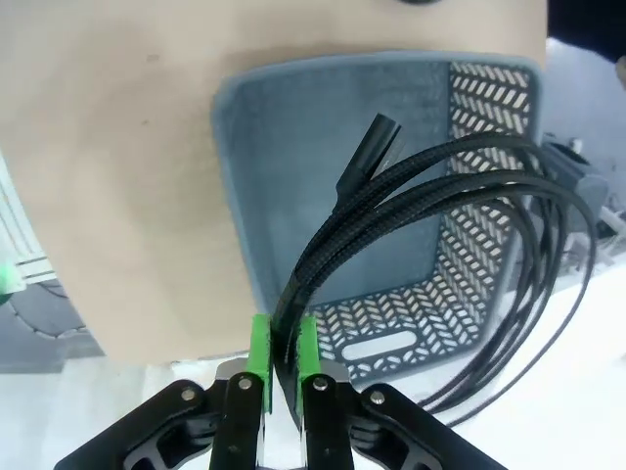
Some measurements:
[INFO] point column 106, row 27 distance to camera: 8.9 inches
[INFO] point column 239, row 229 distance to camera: 8.5 inches
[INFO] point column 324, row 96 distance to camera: 11.7 inches
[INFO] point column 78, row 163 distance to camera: 11.2 inches
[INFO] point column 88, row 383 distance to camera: 54.7 inches
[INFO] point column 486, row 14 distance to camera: 10.7 inches
